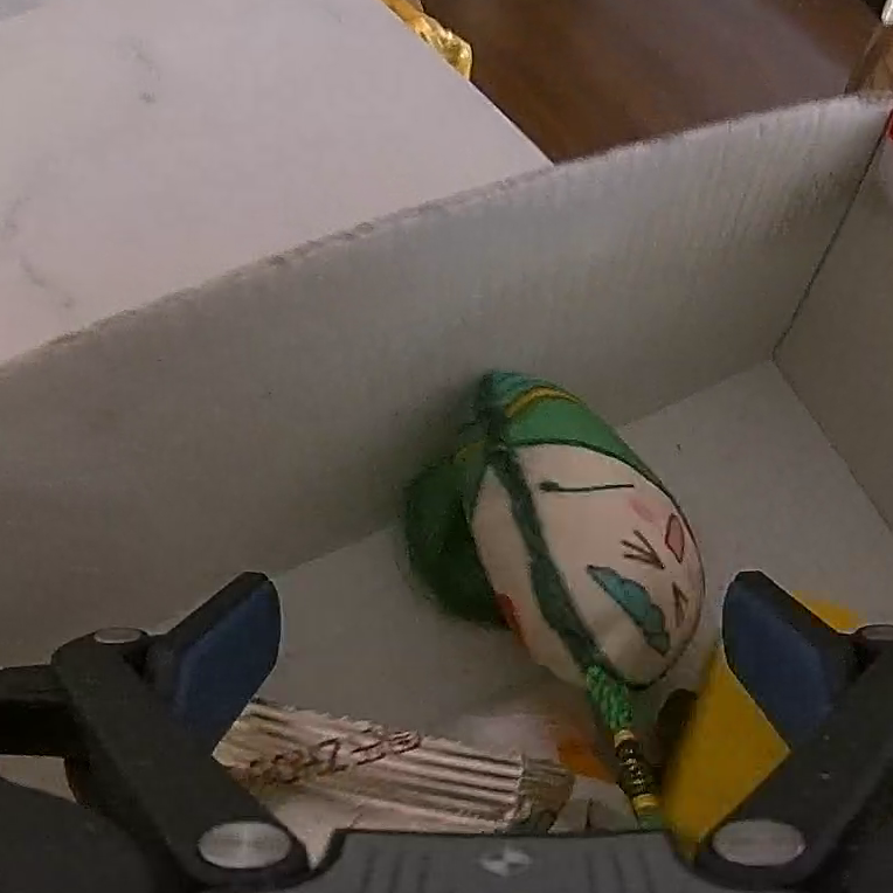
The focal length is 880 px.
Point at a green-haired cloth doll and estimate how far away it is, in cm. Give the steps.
Pixel: (541, 530)
Edge pixels: (523, 642), (675, 503)
Size in pixels = √((675 − 523)² + (642 − 503)²) = 206 px
True size ≈ 4.3 cm
Depth = focal length × true size / size in pixels = 880 × 4.3 / 206 = 18.4 cm
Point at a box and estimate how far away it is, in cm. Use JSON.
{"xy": [878, 397], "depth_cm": 23.0}
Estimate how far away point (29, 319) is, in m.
0.264
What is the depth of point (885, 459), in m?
0.236
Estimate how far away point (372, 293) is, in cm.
15.8
